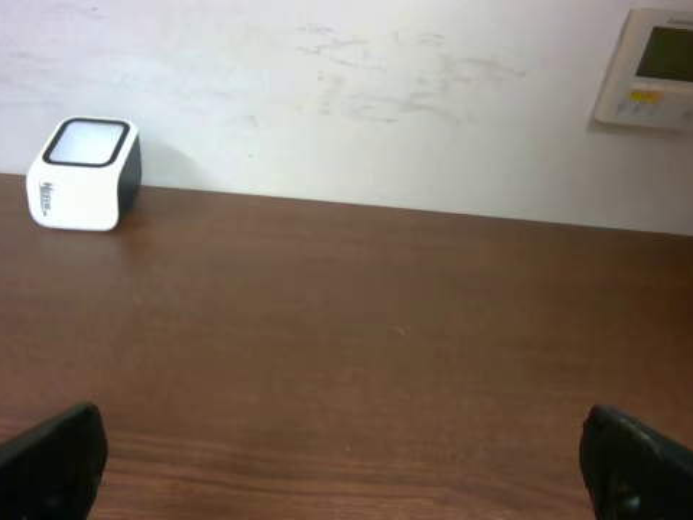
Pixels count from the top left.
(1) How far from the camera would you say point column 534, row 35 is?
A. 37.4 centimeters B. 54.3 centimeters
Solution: B
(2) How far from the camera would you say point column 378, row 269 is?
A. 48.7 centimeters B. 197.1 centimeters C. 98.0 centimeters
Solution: A
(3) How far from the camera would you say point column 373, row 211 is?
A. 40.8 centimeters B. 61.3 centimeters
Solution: B
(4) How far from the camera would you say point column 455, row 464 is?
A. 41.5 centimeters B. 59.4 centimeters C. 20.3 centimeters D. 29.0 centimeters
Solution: D
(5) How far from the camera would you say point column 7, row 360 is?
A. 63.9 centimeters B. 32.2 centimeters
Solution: B
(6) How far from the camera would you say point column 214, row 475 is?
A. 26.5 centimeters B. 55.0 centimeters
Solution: A
